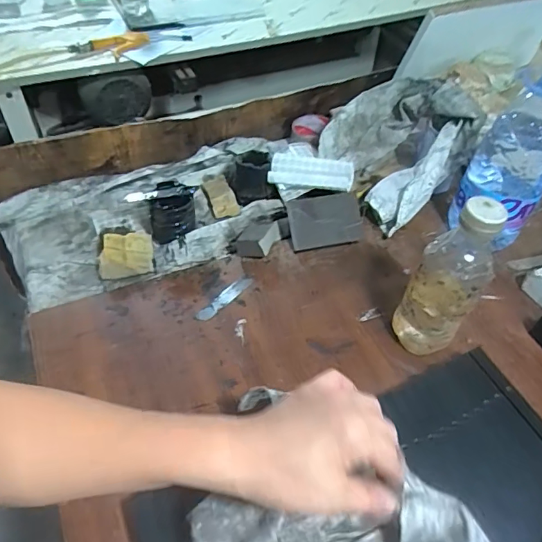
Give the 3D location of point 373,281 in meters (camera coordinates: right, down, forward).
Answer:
(0.141, 0.015, 0.664)

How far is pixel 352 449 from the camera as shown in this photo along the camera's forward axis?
0.298 meters

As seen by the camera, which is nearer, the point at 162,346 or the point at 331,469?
the point at 331,469

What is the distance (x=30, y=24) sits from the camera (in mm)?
1114

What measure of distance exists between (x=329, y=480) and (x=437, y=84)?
0.632m

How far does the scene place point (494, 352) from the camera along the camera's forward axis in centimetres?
59.3

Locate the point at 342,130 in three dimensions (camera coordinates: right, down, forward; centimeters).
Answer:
(11.5, -22.6, 77.5)

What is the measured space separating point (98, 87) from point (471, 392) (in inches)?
40.47

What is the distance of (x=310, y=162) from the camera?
0.711 metres

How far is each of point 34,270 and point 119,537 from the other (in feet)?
1.235

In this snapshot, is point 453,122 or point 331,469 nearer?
point 331,469

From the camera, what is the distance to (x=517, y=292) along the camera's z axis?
66.2cm

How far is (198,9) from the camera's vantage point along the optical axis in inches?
44.93

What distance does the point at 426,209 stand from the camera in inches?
28.98

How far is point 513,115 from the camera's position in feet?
1.967

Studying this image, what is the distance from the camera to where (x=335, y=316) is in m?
0.614

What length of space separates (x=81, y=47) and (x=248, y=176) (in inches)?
22.28

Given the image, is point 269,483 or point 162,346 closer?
point 269,483

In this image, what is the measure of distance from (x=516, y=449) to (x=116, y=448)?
1.280 ft

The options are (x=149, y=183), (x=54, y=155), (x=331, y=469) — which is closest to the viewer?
(x=331, y=469)

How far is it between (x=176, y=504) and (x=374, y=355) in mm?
279

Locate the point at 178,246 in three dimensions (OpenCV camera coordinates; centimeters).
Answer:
(-13.1, -3.5, 67.9)

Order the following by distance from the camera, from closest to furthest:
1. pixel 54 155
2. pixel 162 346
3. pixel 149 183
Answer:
pixel 162 346
pixel 54 155
pixel 149 183
